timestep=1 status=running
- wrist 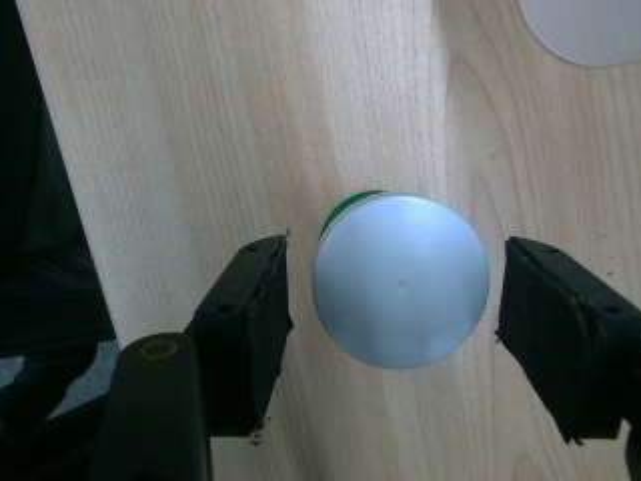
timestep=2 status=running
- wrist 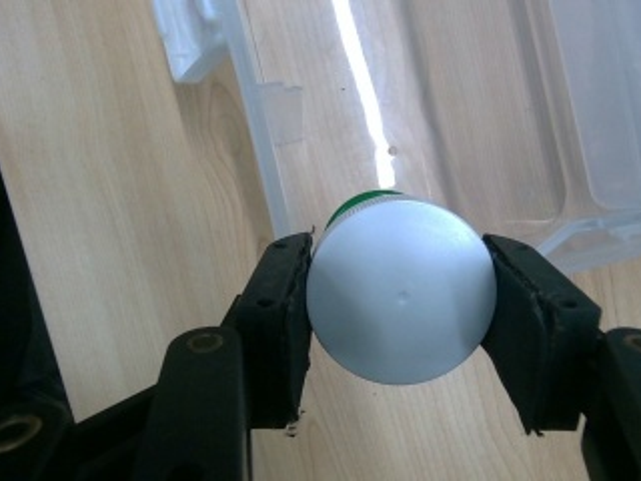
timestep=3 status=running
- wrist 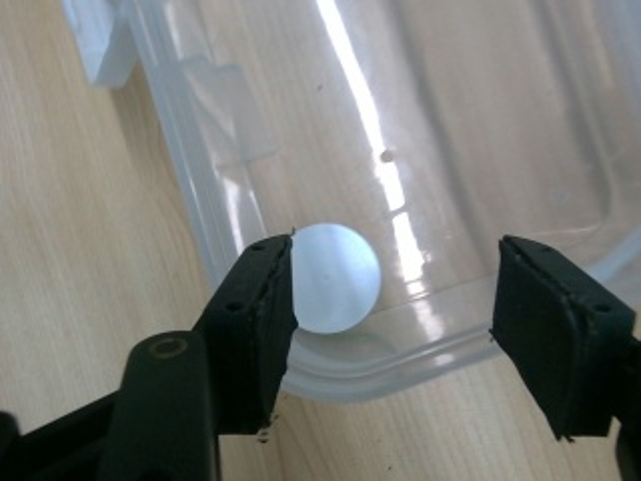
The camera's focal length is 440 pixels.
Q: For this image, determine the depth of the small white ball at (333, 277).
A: Roughly 204mm.
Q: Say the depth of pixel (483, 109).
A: Roughly 216mm.
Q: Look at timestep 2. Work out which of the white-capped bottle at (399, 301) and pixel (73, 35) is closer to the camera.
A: The white-capped bottle at (399, 301).
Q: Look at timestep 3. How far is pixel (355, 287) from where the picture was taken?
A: Roughly 205mm.
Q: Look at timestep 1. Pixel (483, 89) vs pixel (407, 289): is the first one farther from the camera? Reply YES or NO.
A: YES.
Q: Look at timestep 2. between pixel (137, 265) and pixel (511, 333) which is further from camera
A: Pixel (137, 265).
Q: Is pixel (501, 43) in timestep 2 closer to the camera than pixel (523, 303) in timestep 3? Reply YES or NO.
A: NO.
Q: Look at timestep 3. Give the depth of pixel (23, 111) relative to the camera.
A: Roughly 223mm.
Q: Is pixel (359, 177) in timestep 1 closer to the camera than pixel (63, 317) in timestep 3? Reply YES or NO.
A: YES.
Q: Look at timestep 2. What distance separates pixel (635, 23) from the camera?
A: Roughly 271mm.
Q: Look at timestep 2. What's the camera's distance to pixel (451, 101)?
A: Roughly 268mm.
